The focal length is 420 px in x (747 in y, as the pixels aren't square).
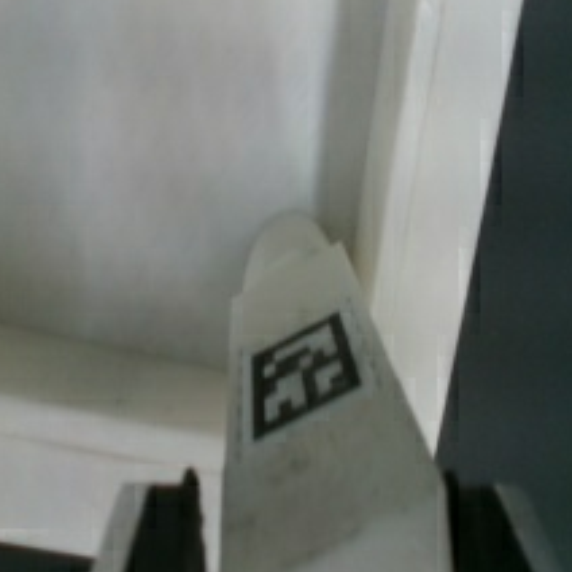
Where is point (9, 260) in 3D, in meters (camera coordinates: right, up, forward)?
(-0.087, 0.005, 0.136)

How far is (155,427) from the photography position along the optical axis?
0.124m

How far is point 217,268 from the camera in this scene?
142 mm

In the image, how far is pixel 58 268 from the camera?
137 millimetres

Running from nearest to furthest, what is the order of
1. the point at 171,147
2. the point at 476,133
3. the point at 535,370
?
the point at 476,133 → the point at 171,147 → the point at 535,370

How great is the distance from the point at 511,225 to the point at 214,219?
103mm

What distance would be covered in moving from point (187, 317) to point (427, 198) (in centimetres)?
8.0

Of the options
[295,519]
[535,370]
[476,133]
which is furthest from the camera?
[535,370]

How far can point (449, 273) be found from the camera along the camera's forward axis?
12.0cm

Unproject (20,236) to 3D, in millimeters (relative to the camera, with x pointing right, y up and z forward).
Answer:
(-83, 9, 134)

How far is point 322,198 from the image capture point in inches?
5.52

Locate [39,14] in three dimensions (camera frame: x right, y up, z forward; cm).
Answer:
(-7.1, 4.4, 12.3)

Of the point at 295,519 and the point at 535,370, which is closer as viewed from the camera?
the point at 295,519

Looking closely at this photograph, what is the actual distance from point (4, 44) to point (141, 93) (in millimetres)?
39

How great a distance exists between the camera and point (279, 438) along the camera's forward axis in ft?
0.238

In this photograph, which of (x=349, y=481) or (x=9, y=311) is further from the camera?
(x=9, y=311)

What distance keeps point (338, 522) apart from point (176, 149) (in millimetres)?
96

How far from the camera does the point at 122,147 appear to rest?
132 mm

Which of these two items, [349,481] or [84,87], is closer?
[349,481]

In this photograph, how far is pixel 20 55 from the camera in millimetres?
125

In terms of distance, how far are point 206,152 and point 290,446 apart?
0.079 m

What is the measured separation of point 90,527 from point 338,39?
0.110 metres

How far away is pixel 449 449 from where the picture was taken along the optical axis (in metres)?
0.165
